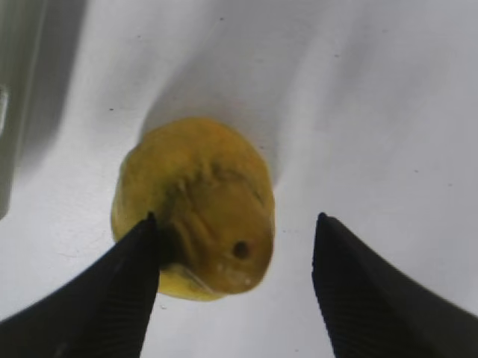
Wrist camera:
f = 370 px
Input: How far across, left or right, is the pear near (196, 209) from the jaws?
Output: 13 millimetres to the left
